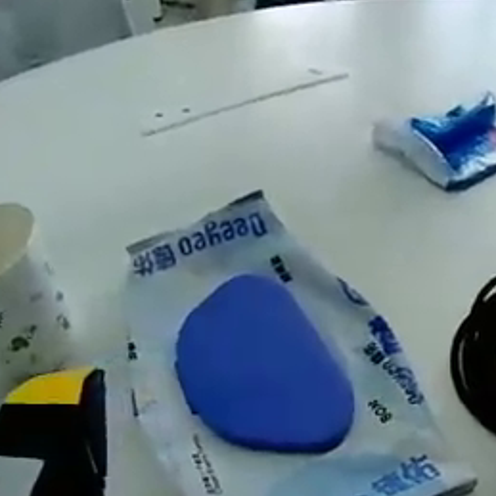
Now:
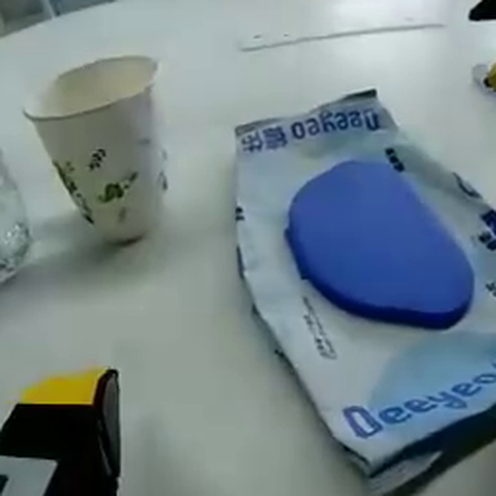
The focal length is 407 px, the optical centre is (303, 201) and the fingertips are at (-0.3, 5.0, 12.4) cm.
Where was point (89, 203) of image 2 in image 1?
[2, 352]
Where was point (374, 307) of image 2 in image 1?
[256, 440]
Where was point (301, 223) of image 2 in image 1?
[188, 357]
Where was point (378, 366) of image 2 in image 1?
out of view
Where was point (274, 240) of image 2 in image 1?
[165, 374]
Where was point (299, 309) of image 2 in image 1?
[189, 448]
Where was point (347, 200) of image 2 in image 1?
[233, 323]
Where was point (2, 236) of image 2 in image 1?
out of view
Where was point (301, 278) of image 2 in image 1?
[191, 414]
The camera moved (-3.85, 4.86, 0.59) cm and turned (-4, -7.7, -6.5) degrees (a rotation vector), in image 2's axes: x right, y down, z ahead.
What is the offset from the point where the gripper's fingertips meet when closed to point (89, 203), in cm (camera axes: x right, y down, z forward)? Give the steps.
Same point in image 1: (2, 352)
Lens distortion: too large to triangulate
Depth ≈ 17.7 cm
Right of the camera ≈ -10.4 cm
Down from the camera ≈ 0.1 cm
Offset = (right, down, depth) − fingertips = (-10.4, 0.1, 17.7) − (-0.3, 5.0, 12.4) = (-10.1, -4.9, 5.3) cm
If I closed now, would that point be between the fingertips? no
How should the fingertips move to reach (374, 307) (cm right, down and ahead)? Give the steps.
Same point in image 1: (256, 440)
Lens distortion: too large to triangulate
Depth ≈ 15.6 cm
Right of the camera ≈ 2.8 cm
Down from the camera ≈ 4.2 cm
Offset = (right, down, depth) − fingertips = (2.8, 4.2, 15.6) − (-0.3, 5.0, 12.4) = (3.1, -0.8, 3.2) cm
If I closed now, would that point be between the fingertips? no
